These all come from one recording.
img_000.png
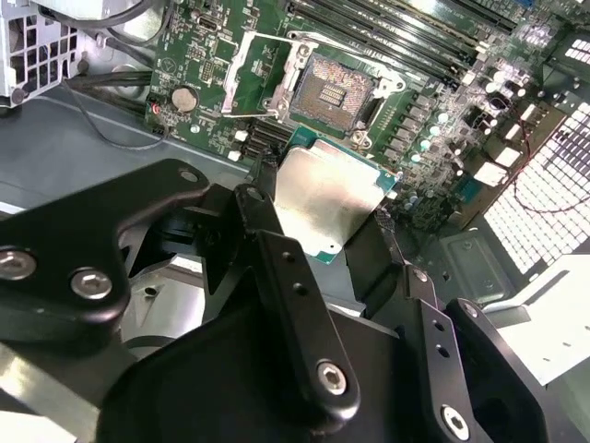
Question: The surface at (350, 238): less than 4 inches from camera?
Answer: No.

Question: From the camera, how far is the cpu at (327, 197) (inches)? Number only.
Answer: 5.8

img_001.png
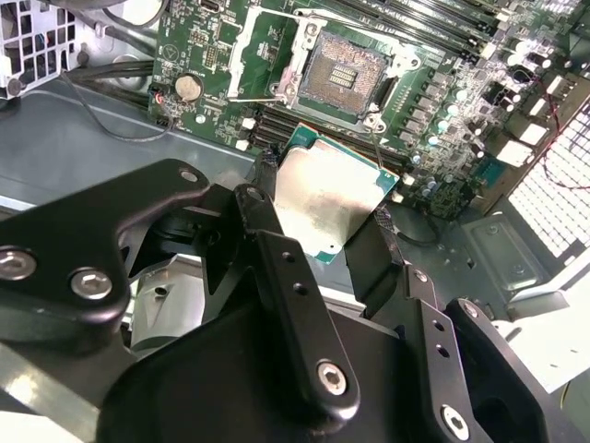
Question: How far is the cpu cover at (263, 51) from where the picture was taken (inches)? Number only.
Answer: 10.9

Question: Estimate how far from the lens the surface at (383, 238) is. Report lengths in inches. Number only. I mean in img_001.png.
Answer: 5.4

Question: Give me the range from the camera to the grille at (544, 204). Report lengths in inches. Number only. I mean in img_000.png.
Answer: 10.5

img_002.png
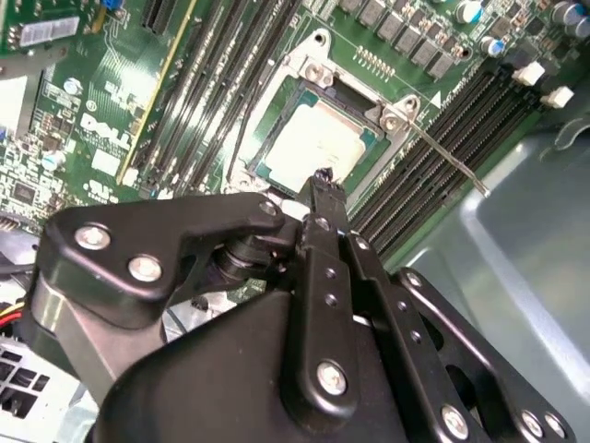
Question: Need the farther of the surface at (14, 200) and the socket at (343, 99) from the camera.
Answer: surface at (14, 200)

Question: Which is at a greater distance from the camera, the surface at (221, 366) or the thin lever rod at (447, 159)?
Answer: thin lever rod at (447, 159)

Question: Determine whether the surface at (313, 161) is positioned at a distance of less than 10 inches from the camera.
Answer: Yes.

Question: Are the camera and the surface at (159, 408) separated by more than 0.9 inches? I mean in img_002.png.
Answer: Yes.

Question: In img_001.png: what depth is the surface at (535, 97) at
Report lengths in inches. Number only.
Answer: 11.1

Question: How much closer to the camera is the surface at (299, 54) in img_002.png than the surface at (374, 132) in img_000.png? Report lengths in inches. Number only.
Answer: 5.9

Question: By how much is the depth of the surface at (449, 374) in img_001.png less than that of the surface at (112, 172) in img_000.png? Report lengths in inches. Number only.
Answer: 7.4

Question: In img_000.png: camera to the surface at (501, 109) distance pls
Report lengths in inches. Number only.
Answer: 11.5

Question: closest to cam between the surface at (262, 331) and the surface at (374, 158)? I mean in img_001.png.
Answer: surface at (262, 331)

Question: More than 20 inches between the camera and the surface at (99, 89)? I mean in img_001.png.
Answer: No.

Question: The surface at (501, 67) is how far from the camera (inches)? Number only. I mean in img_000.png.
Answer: 11.3

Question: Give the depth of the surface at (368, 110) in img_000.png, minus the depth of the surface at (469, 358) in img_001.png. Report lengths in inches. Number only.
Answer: 8.0

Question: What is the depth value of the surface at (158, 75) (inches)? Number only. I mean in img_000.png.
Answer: 11.7

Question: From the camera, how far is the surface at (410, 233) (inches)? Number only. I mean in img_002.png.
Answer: 8.9

